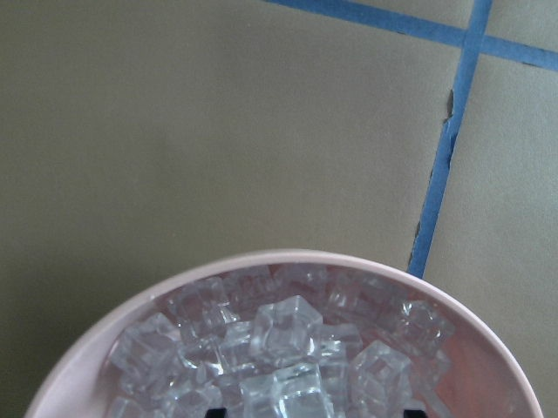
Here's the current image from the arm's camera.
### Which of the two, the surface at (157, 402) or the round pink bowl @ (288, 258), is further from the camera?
the surface at (157, 402)

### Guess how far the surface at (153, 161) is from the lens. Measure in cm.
22.5 centimetres

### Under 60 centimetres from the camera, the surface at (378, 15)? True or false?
true

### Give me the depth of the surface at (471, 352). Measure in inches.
6.6 inches

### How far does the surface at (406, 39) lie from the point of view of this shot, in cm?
22.5 centimetres

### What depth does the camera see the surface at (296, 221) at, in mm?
234 millimetres

